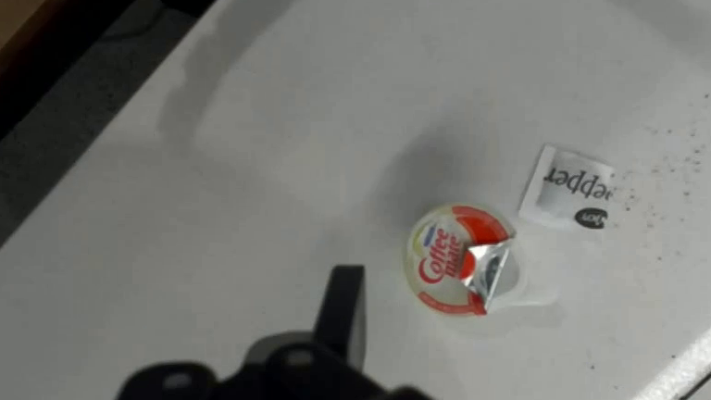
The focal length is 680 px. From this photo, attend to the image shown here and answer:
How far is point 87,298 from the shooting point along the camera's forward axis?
246 millimetres

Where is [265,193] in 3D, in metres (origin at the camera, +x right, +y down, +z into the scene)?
(-0.030, -0.002, 0.234)

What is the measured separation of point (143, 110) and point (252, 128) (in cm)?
3.7

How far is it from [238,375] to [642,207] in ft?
0.501

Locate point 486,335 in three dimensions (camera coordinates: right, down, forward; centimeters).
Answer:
(4.5, 4.7, 22.9)

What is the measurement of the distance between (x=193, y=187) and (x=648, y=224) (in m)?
0.153

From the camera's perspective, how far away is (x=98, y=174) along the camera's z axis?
0.240 m

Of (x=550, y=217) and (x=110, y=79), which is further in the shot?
(x=110, y=79)

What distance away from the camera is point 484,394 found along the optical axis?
0.232 m

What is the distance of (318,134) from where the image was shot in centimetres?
22.9

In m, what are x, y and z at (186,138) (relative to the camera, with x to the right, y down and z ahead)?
(-0.056, -0.021, 0.235)

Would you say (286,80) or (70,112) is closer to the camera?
(286,80)

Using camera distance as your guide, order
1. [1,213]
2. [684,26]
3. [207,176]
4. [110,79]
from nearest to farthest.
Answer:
[684,26], [207,176], [110,79], [1,213]

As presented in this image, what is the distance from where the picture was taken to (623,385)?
22.5cm

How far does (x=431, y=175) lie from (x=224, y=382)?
12.5cm

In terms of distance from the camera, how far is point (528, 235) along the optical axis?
22.3cm

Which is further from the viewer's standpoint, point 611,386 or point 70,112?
point 70,112

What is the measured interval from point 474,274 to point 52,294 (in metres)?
0.149

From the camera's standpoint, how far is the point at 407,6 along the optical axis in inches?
8.67

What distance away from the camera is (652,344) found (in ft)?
0.729

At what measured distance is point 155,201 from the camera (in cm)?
23.9

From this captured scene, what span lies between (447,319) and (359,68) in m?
0.090

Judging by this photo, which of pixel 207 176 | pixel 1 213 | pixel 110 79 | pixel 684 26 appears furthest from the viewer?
pixel 1 213
